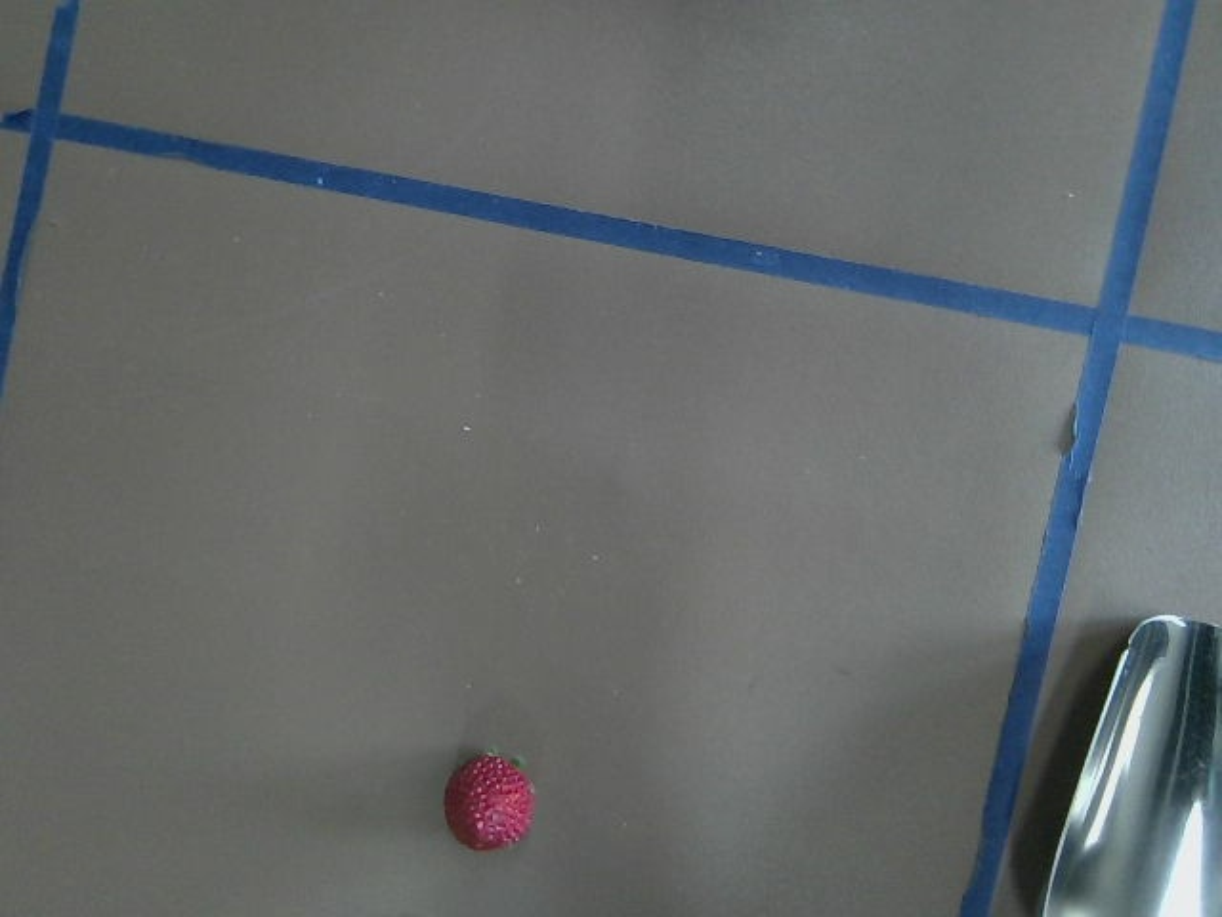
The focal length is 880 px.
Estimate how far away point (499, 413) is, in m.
0.323
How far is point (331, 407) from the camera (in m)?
0.328
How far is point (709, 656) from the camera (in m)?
0.317
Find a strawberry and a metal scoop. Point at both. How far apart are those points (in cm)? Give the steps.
Strawberry: at (489, 793), depth ≈ 30.3 cm
Metal scoop: at (1138, 854), depth ≈ 28.6 cm
Difference in the image plane ≈ 21.4 cm
Depth difference = 30.3 - 28.6 = 1.7 cm
Distance = √(difference in the image plane² + depth difference²) = √(21.4² + 1.7²) = 21.5 cm
